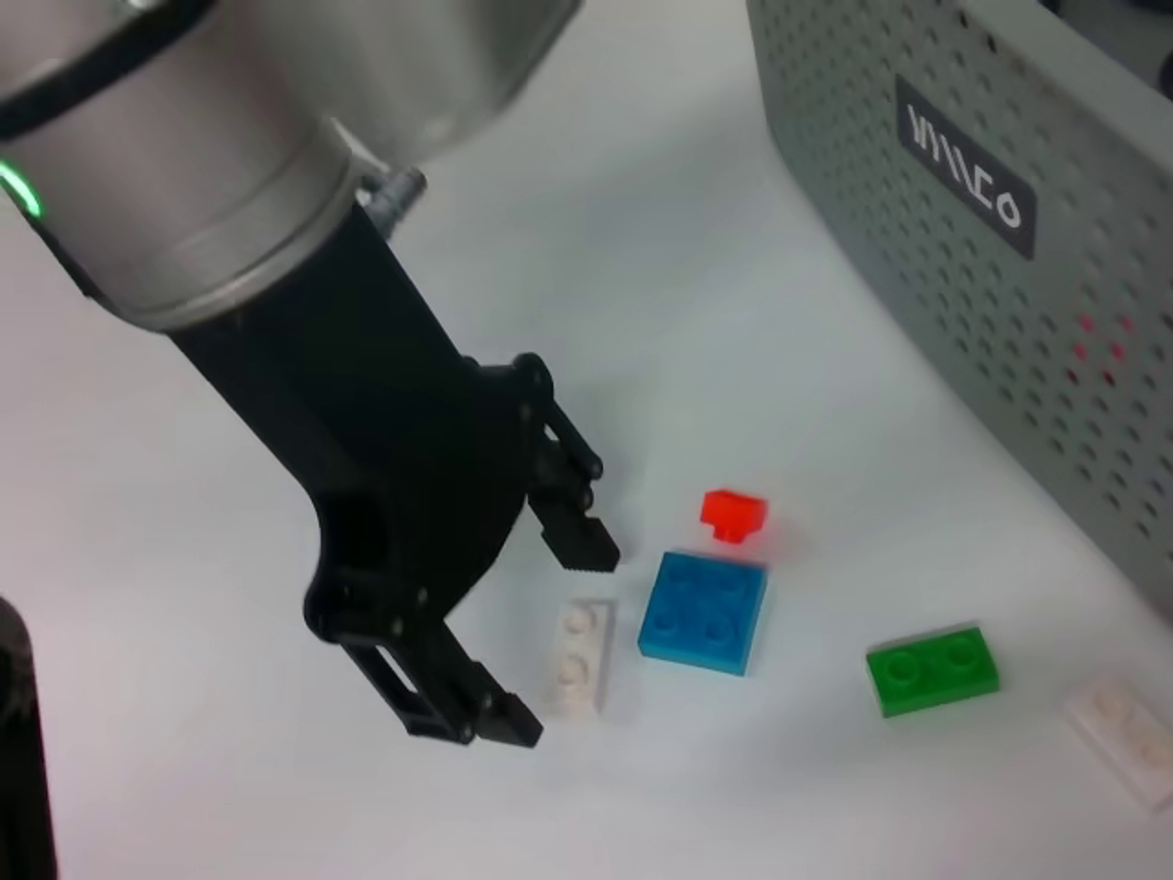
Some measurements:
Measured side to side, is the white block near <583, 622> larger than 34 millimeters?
Nope.
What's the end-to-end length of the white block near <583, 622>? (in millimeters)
36 millimeters.
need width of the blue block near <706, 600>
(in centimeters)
About 3.1 centimeters across.
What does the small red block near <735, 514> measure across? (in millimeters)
Something like 19 millimeters.
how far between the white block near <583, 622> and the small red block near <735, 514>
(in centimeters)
I'd say 5.7 centimeters.
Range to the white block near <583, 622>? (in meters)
About 0.336 meters.
